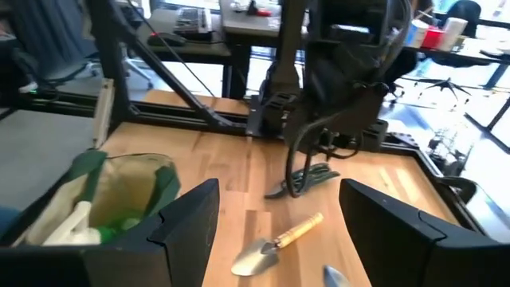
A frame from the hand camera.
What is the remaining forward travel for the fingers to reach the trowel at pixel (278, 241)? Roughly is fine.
~9 in.
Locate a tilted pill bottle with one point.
Not found.
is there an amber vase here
No.
